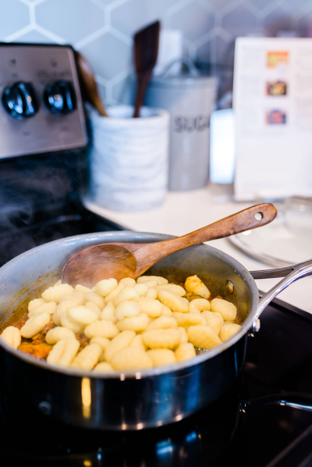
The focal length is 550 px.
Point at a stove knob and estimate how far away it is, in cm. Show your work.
Location: (60, 97)
Edge pixels: (49, 84), (72, 111)
Size in the image = sqrt((72 - 49)**2 + (111 - 84)**2) = 35 px
Actual size ~ 5.1 cm
Distance = focal length * actual size / size in the image = 550 * 5.1 / 35 = 80.1 cm
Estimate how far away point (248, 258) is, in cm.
75.9
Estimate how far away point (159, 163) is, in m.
0.890
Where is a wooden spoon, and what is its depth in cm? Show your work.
Location: (155, 252)
Edge pixels: (62, 278), (275, 212)
Size in the image = sqrt((275 - 62)**2 + (278 - 212)**2) = 223 px
Actual size ~ 26.5 cm
Distance = focal length * actual size / size in the image = 550 * 26.5 / 223 = 65.4 cm
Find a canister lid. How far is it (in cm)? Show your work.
Location: (182, 77)
Edge pixels: (151, 79), (215, 78)
Size in the image = sqrt((215 - 151)**2 + (79 - 78)**2) = 64 px
Actual size ~ 10.9 cm
Distance = focal length * actual size / size in the image = 550 * 10.9 / 64 = 93.7 cm
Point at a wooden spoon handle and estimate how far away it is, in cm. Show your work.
Location: (210, 232)
Edge pixels: (137, 258), (276, 210)
Size in the image = sqrt((276 - 137)**2 + (258 - 210)**2) = 147 px
Actual size ~ 17.1 cm
Distance = focal length * actual size / size in the image = 550 * 17.1 / 147 = 64.0 cm
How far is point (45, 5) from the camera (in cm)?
80.7
